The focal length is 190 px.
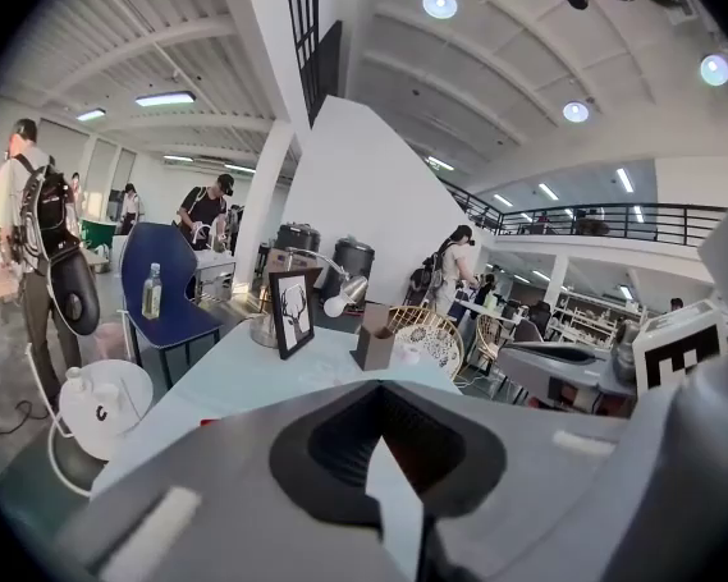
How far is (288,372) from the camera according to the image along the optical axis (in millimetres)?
386

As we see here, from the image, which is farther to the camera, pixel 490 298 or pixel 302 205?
pixel 302 205

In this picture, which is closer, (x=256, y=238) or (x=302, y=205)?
(x=256, y=238)

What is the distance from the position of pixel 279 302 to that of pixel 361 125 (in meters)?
3.691

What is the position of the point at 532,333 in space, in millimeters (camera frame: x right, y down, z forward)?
(1399, 368, 1269)

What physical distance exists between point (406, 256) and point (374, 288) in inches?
31.28

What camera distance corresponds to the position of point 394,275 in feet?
10.898

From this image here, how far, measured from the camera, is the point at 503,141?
151.28 inches

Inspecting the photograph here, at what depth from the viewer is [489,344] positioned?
1.430 m

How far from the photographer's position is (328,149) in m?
2.749

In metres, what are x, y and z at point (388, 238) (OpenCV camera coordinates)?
(0.407, -0.890, 3.176)

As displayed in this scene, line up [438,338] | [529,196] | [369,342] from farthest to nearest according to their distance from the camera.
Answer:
[529,196] → [438,338] → [369,342]

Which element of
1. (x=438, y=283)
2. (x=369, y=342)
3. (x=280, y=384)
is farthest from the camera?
(x=438, y=283)

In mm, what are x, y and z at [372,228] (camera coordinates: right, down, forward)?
(143, -1043, 3104)

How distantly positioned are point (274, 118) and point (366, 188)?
1.848 meters

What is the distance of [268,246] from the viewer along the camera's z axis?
3.385m

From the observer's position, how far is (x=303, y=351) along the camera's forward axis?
48.3cm

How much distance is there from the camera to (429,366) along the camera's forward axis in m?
0.565

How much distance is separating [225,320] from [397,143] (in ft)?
11.973

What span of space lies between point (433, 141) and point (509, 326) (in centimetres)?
604.2

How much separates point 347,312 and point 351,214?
62.33 inches

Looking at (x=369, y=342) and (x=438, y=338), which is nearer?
(x=369, y=342)

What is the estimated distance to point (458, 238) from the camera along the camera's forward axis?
1814 mm
